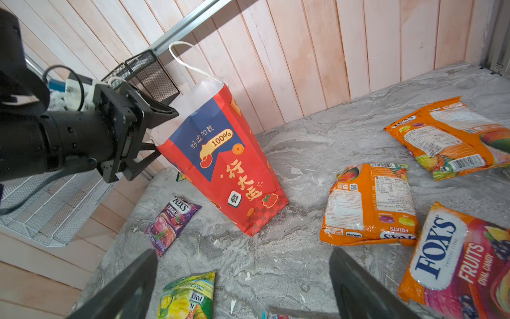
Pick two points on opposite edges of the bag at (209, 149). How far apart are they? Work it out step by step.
Physical span ~ 12.7 cm
Edges: (185, 175), (243, 116)
Span in pixels = sqrt((243 - 185)**2 + (175 - 116)**2) = 83 px
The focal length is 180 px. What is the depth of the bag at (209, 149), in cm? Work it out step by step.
Depth = focal length * physical span / span in pixels = 180 * 12.7 / 83 = 27.5 cm
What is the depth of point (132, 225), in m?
0.665
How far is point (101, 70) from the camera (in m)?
0.608
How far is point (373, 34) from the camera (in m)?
0.432
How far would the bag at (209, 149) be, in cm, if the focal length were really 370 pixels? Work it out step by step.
Depth = focal length * physical span / span in pixels = 370 * 12.7 / 83 = 56.6 cm
